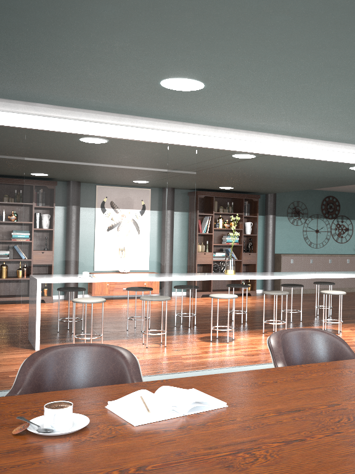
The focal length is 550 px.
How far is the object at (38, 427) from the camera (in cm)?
130.6
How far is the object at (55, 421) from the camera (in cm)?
132.4
